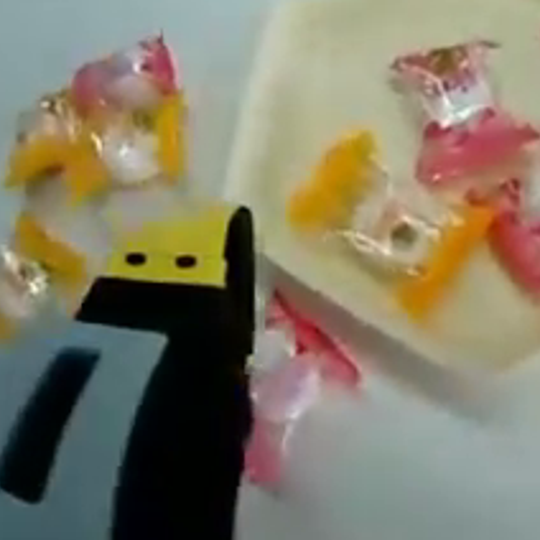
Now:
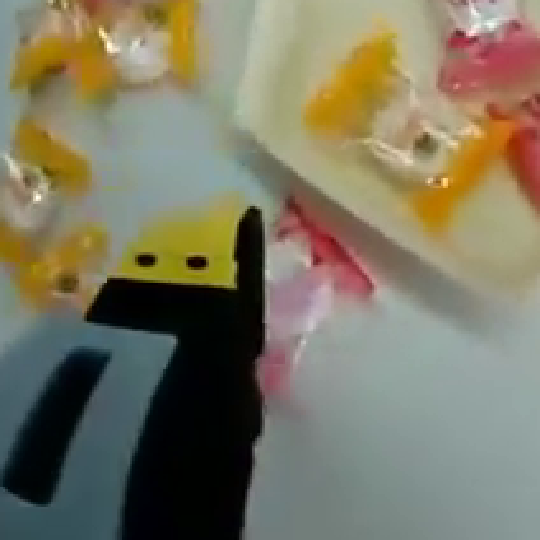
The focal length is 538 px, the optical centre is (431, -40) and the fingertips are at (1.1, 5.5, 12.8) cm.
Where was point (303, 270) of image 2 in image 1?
[288, 358]
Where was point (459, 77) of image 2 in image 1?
[437, 168]
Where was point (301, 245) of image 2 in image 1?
[286, 335]
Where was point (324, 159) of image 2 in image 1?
[307, 252]
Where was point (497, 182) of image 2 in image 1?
[480, 267]
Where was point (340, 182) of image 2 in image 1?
[323, 274]
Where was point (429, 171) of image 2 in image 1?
[409, 261]
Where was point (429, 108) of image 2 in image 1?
[407, 198]
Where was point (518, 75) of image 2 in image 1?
[494, 160]
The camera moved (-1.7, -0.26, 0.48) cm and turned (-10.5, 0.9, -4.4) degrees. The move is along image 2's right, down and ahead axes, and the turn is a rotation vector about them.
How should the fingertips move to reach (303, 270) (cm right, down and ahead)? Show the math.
In image 1: (288, 358)
Lens distortion: too large to triangulate
Depth by eye ≈ 15.9 cm
Right of the camera ≈ -4.4 cm
Down from the camera ≈ 10.7 cm
Offset = (right, down, depth) − fingertips = (-4.4, 10.7, 15.9) − (1.1, 5.5, 12.8) = (-5.5, 5.2, 3.1) cm
Between the fingers? no
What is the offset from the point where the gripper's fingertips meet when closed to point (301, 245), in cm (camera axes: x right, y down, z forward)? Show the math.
In image 1: (286, 335)
Lens distortion: too large to triangulate
Depth by eye ≈ 16.7 cm
Right of the camera ≈ -4.6 cm
Down from the camera ≈ 10.1 cm
Offset = (right, down, depth) − fingertips = (-4.6, 10.1, 16.7) − (1.1, 5.5, 12.8) = (-5.7, 4.6, 3.9) cm
Between the fingers? no
